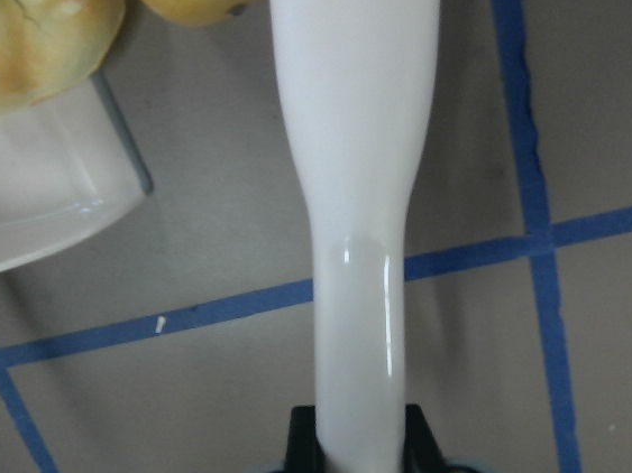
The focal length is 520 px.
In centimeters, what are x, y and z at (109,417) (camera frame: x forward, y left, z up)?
(23.7, 9.5, -8.3)

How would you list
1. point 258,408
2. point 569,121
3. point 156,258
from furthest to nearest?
point 258,408 → point 156,258 → point 569,121

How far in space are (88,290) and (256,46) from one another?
0.121m

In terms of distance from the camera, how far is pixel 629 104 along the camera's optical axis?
0.181m

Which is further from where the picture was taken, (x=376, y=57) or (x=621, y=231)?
(x=621, y=231)

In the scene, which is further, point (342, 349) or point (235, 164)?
point (235, 164)

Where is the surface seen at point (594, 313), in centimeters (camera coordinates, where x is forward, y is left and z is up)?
(20.6, -11.1, -3.1)

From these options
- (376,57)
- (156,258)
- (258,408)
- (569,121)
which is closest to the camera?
(376,57)

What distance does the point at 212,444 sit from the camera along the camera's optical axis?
0.239 meters

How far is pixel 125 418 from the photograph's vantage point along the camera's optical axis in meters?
0.237

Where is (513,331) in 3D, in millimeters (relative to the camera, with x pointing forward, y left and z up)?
(211, -80, -39)

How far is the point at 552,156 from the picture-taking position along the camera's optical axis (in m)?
0.188

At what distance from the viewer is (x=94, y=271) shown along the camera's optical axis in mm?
214

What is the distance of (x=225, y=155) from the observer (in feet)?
0.643

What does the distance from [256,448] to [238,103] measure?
6.06 inches

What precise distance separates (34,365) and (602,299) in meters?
0.242

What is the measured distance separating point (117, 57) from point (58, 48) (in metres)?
0.021

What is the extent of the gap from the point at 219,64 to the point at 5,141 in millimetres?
88

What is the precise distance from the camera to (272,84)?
0.187 metres

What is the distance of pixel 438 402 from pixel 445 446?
0.077ft

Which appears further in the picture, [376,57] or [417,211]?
[417,211]

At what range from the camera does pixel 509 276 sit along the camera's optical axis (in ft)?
0.668

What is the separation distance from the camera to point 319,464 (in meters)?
0.130
